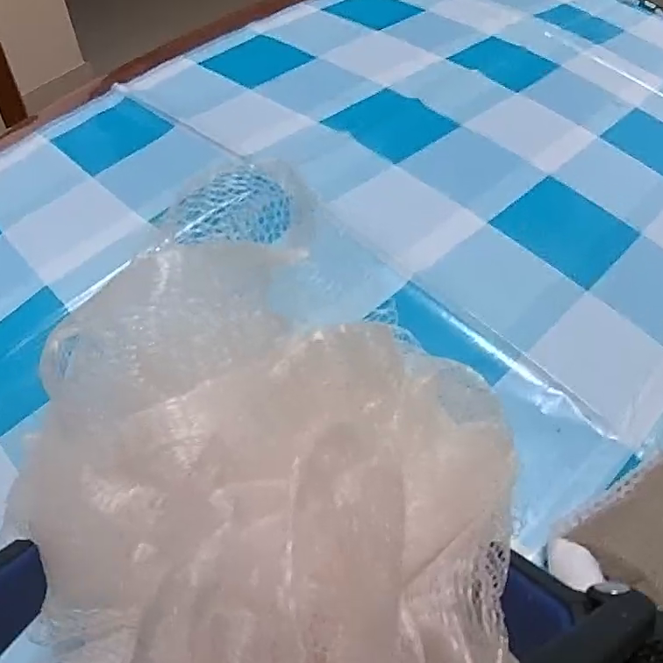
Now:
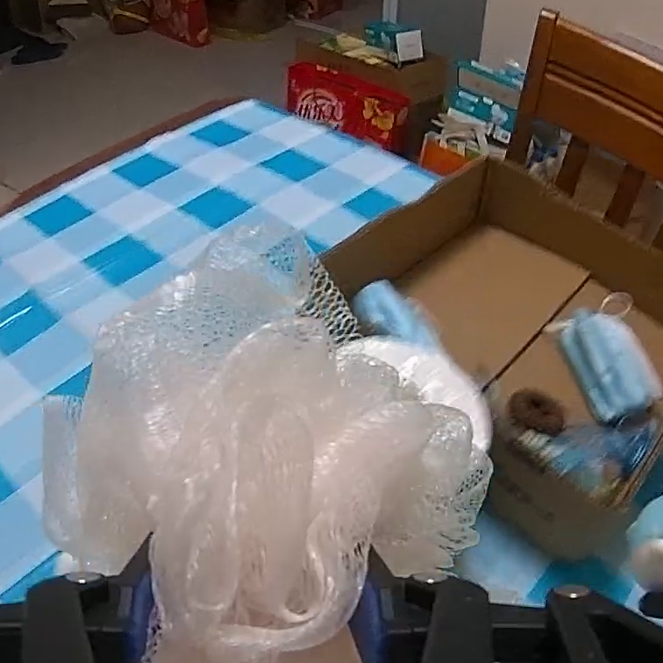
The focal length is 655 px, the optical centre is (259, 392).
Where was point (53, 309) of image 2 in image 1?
[290, 195]
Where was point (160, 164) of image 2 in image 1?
[392, 4]
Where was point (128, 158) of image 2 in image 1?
out of view
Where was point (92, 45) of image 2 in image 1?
out of view
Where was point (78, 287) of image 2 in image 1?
[325, 161]
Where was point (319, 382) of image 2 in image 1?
moved
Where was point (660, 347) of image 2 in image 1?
out of view
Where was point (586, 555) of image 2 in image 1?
out of view
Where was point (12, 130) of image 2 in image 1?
[104, 31]
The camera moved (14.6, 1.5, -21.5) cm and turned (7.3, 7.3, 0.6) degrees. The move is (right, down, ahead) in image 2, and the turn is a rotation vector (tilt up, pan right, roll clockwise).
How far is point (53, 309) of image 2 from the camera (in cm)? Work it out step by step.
Match in image 1: (290, 195)
Lens distortion: too large to triangulate
Depth by eye: about 52.2 cm
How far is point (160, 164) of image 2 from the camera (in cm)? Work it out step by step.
Match in image 1: (392, 4)
Lens distortion: too large to triangulate
Depth by eye: about 67.1 cm
